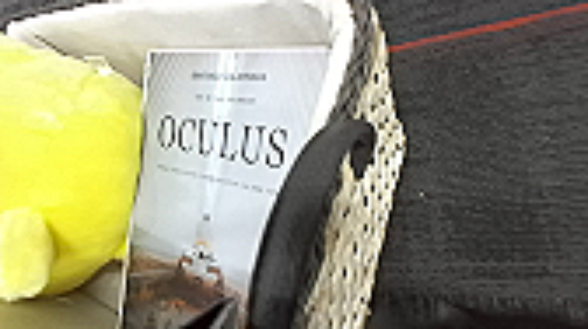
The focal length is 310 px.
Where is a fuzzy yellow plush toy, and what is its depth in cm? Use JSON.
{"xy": [71, 124], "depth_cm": 22.4}
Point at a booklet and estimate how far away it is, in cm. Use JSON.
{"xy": [232, 96], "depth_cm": 22.3}
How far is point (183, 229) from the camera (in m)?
0.25
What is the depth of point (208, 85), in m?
0.23
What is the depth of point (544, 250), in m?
0.24
